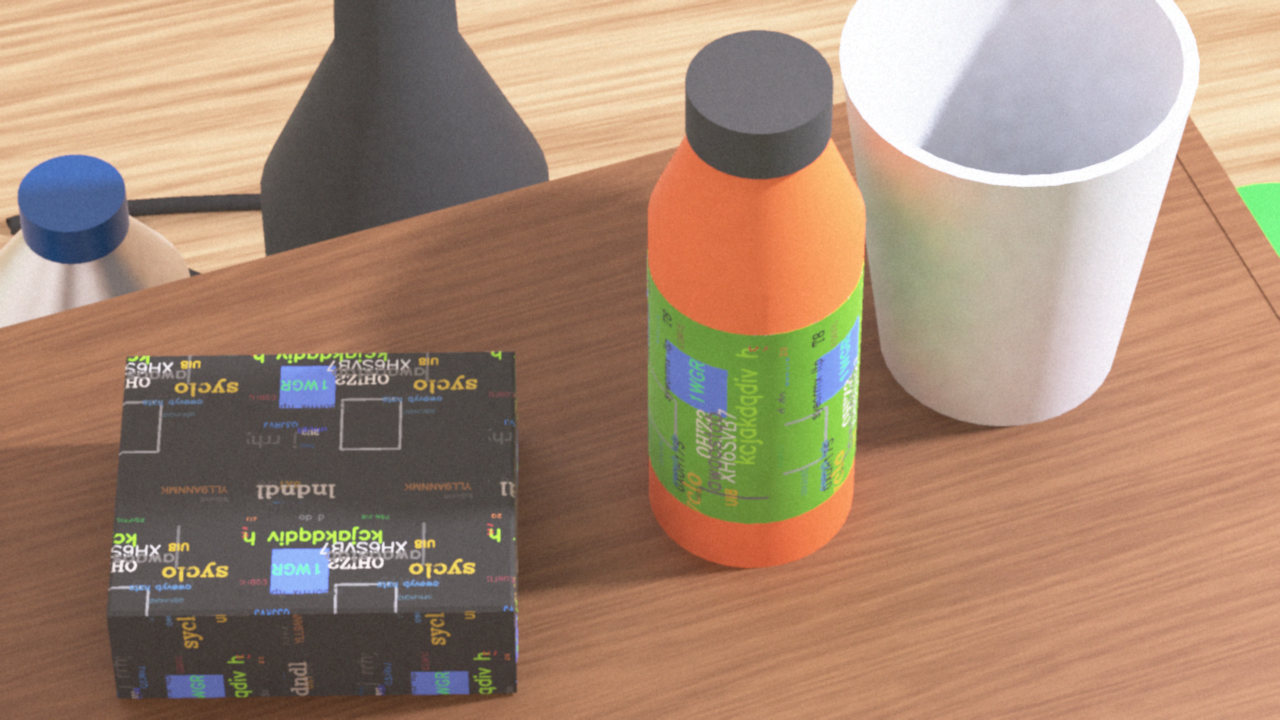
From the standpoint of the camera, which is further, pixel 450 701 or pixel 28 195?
pixel 28 195

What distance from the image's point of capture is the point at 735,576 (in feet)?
3.421

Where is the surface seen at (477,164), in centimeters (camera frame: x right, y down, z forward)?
(-4.2, -5.0, 122.2)

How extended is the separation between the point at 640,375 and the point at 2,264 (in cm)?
32.0

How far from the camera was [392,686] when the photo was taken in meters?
1.018

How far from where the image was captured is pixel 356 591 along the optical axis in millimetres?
1002

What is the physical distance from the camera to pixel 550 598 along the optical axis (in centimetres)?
103.9

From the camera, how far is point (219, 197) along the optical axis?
1.502m

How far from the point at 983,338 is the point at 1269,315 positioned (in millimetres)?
85

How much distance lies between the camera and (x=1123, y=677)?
102.4 cm

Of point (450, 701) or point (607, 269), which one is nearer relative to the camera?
point (450, 701)

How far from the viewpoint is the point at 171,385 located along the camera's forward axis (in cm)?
104.1

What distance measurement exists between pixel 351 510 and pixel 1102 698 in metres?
0.165

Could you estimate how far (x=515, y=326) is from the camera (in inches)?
43.01

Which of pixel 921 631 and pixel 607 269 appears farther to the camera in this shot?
pixel 607 269

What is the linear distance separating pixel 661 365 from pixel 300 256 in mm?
129

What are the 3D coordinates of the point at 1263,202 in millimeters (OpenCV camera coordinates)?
(174, -44, 1337)
